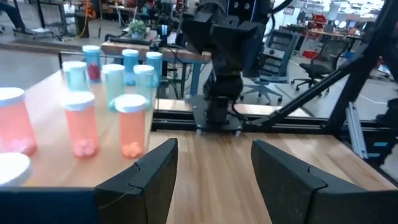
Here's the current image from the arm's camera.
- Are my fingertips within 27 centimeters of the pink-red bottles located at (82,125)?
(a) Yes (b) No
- (a) Yes
